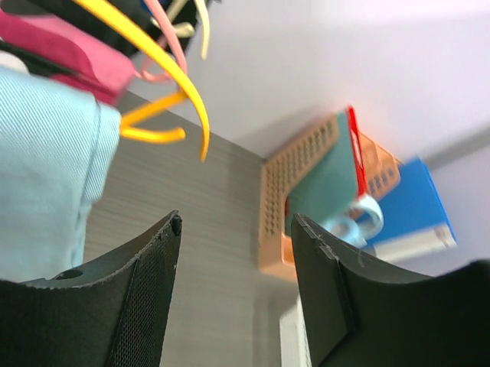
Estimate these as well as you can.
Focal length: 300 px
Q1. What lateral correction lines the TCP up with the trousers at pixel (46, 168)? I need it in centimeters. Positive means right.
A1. -10.3

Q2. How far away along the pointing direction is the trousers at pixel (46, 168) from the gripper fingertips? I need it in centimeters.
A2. 2.8

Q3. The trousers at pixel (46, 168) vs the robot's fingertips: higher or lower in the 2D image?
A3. higher

